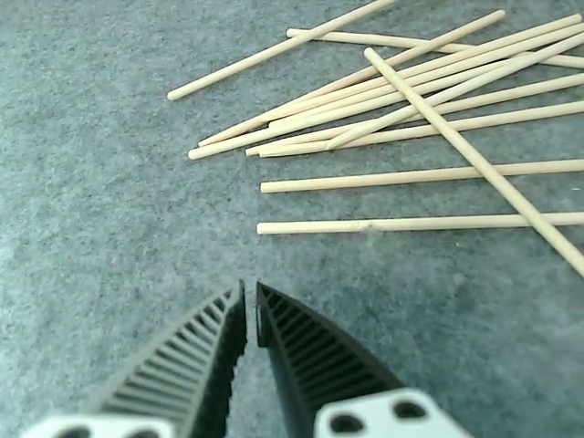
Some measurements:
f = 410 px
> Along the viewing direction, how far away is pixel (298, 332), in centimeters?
Maybe 10.4 cm.
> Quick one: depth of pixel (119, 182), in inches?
9.1 in, roughly.
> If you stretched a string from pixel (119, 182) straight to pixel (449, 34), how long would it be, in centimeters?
The distance is about 20.7 cm.
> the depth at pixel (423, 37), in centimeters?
Approximately 25.5 cm.
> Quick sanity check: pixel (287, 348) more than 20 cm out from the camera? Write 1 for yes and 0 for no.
0
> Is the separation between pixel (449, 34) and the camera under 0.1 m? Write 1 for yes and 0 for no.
0
